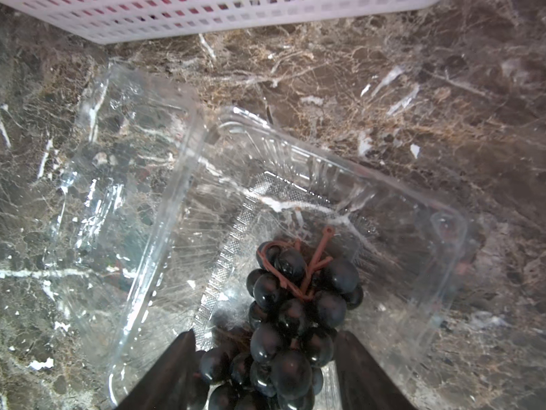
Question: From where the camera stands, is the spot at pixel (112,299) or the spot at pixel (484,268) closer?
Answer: the spot at pixel (484,268)

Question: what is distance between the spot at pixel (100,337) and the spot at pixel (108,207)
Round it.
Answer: about 4 inches

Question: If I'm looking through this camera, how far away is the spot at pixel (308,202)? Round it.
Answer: about 7 inches

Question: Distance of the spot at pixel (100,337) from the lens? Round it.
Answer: about 8 inches

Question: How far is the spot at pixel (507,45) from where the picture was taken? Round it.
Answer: about 6 inches

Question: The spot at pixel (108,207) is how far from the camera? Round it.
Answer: about 8 inches

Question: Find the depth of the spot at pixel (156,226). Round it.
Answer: about 8 inches

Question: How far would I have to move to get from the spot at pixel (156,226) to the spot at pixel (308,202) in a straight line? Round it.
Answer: about 5 inches

